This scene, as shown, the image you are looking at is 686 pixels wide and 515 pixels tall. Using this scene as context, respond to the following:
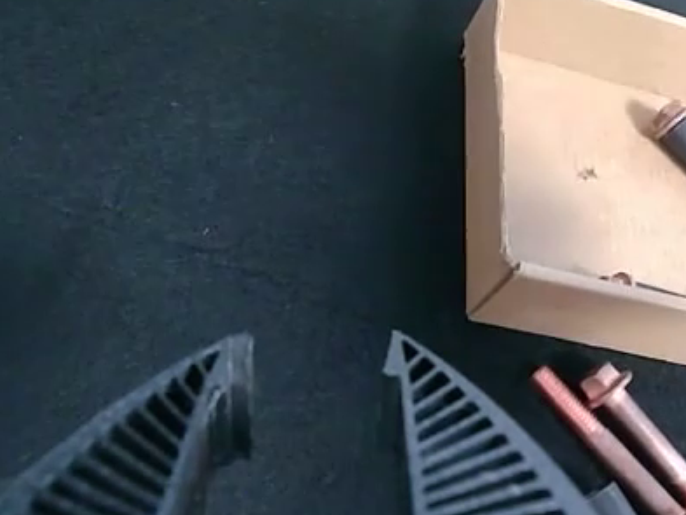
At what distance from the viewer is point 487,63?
305 mm

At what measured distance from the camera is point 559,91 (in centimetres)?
34.2

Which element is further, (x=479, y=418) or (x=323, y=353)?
(x=323, y=353)

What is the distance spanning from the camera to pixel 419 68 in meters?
0.325

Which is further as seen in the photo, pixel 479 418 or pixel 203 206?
pixel 203 206

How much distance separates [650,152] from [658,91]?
3.9 cm

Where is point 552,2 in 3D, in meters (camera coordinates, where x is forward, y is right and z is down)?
(0.321, 0.084, -0.102)

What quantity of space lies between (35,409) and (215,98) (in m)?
0.125

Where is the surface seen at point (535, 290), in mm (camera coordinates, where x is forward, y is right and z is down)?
(252, 60, 10)

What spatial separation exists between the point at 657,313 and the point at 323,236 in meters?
0.110

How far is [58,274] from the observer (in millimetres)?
238

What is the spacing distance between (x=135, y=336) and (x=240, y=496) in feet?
0.185

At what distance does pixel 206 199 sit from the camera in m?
0.265

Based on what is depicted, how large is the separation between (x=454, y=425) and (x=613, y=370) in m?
0.183

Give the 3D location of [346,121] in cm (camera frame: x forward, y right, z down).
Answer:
(29.8, 0.1, -5.1)

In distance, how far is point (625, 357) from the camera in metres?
0.284

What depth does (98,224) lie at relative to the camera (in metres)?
0.251

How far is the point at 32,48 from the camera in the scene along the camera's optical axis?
27.2 centimetres

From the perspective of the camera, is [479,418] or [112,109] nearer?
[479,418]

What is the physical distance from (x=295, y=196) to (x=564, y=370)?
0.110 metres

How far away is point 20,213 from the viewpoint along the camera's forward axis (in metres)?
0.244
